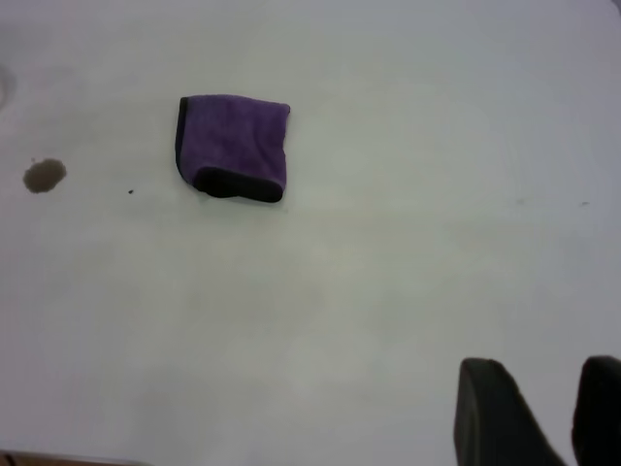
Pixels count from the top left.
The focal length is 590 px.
Which is more compact in actual size, the stain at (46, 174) or the purple microfibre rag?
A) the stain
B) the purple microfibre rag
A
Express, in the camera's frame, the shift needed to bring the purple microfibre rag at (229, 152) to the location of the stain at (46, 174): left/right, up/down, forward/back.
A) right: 17.6 centimetres, down: 2.2 centimetres and back: 0.6 centimetres
B) left: 17.6 centimetres, up: 2.2 centimetres and back: 0.6 centimetres
C) left: 17.6 centimetres, down: 2.2 centimetres and back: 0.6 centimetres
D) right: 17.6 centimetres, up: 2.2 centimetres and back: 0.6 centimetres
C
